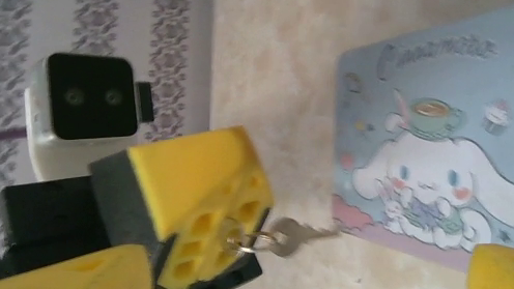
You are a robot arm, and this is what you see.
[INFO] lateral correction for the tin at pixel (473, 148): right
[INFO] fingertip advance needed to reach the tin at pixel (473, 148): 10 cm
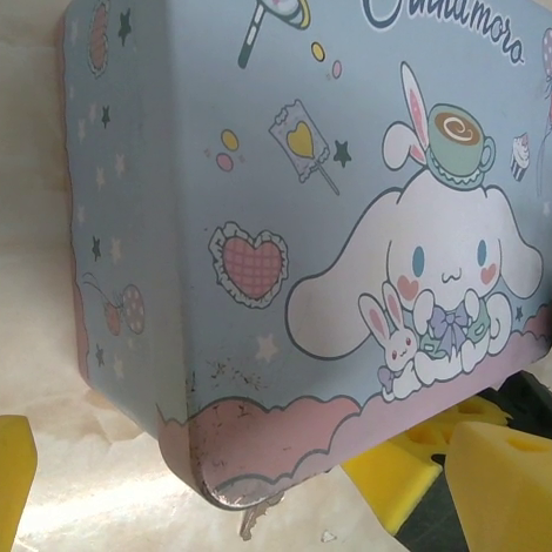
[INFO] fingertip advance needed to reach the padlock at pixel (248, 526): 6 cm
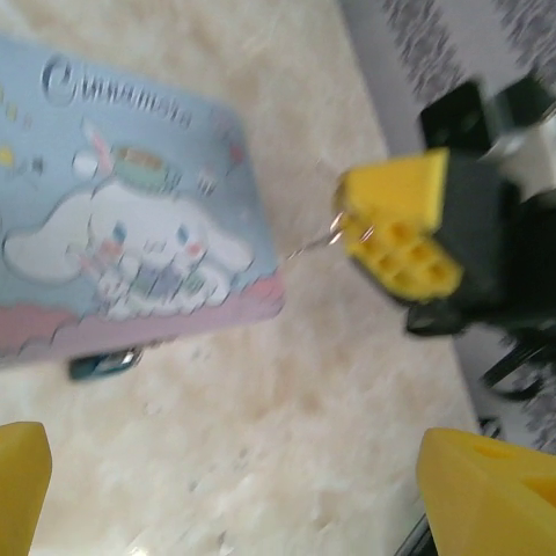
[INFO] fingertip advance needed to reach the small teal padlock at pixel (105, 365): 11 cm
